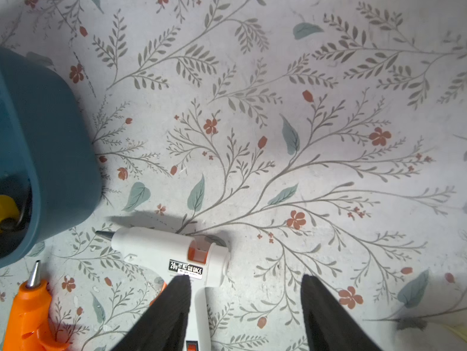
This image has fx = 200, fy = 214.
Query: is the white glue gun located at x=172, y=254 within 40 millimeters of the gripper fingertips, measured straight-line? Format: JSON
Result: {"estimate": false}
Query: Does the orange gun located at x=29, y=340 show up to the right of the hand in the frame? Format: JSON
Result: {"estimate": false}
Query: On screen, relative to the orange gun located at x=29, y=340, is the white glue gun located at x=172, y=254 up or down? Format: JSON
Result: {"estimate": "up"}
